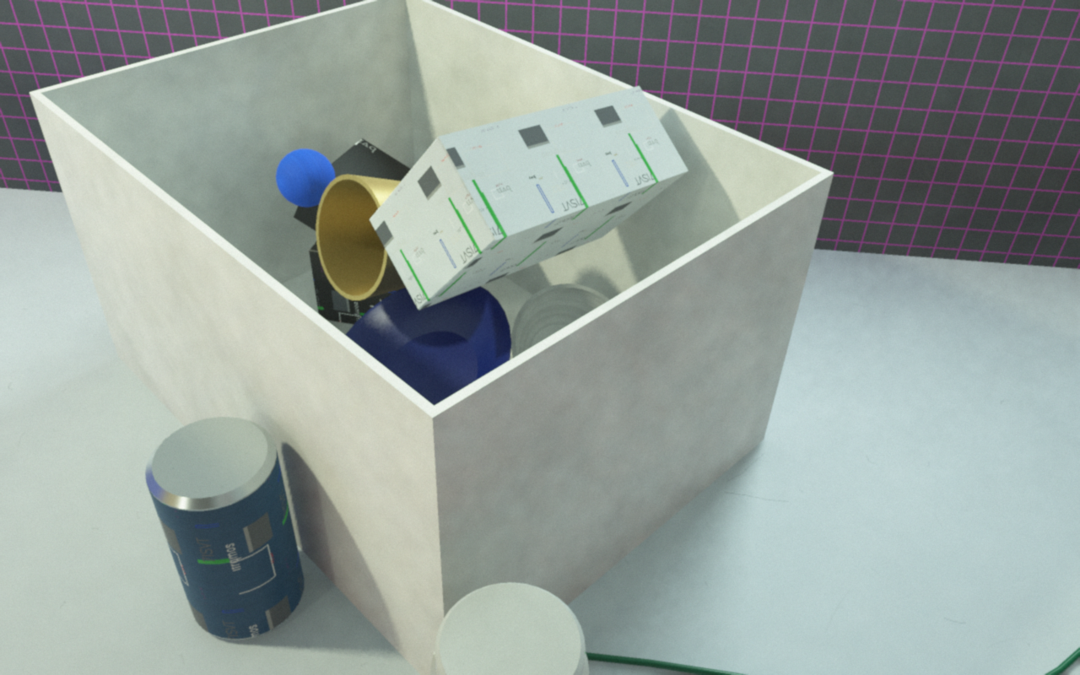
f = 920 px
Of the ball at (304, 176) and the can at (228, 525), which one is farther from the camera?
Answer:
The ball
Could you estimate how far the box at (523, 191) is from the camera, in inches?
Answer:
19.5 inches
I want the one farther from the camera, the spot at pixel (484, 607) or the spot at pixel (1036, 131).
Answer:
The spot at pixel (1036, 131)
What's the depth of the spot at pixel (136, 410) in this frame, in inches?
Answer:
26.7 inches
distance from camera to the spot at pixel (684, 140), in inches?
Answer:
23.7 inches
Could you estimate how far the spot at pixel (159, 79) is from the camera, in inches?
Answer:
25.1 inches
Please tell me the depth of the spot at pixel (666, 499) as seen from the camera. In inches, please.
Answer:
23.5 inches
